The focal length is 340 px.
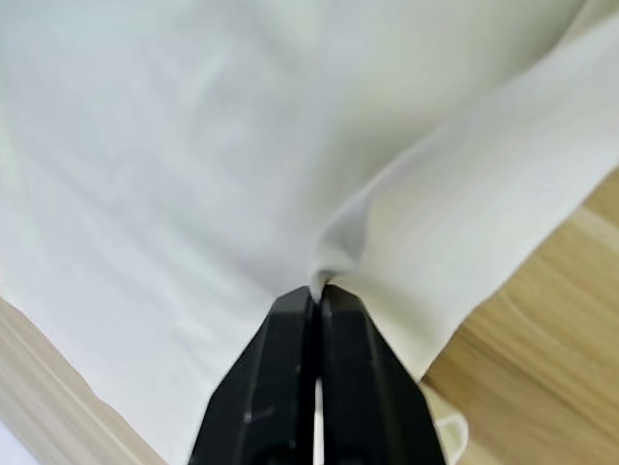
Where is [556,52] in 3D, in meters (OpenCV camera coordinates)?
(0.058, -0.042, 0.082)

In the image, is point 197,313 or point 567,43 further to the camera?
point 197,313

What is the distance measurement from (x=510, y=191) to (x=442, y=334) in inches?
1.95

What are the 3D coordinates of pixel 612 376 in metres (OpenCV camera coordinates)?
(0.091, 0.043, 0.098)

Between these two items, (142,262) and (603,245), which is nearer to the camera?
(603,245)

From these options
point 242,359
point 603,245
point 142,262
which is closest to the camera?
point 242,359

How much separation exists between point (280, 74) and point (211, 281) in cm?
9.0

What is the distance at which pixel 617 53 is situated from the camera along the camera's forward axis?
79 millimetres

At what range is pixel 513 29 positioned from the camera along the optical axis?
84mm

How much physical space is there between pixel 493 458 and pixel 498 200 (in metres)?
0.106

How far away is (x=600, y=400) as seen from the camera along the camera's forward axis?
102 millimetres

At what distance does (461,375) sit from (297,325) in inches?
3.22

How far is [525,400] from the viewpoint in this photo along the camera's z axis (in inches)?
4.49

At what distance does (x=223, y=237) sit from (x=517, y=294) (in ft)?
0.351

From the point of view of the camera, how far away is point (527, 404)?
114 millimetres

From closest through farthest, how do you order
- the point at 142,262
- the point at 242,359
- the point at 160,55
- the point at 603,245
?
the point at 242,359
the point at 603,245
the point at 160,55
the point at 142,262

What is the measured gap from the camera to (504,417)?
0.121 metres

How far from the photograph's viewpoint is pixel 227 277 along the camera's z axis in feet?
0.480

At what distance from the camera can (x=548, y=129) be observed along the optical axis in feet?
0.286

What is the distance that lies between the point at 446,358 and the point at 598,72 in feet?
0.298

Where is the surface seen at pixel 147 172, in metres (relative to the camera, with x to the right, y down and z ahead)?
(-0.072, -0.026, 0.154)

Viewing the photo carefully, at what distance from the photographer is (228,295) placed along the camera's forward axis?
0.493 ft

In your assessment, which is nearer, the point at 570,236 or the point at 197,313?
the point at 570,236
